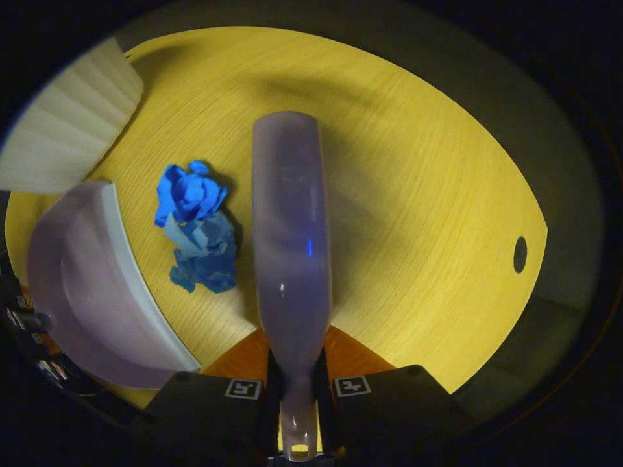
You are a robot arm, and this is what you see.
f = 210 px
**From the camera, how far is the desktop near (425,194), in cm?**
The camera is 15.0 centimetres from the desktop near (425,194).

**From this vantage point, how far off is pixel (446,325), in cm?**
Estimated at 16.7 centimetres.

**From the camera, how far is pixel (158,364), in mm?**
138 millimetres or so.

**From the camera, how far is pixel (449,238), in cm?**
15.6 centimetres from the camera.

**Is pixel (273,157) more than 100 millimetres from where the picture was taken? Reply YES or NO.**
NO

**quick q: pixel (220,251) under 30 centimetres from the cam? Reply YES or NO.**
YES

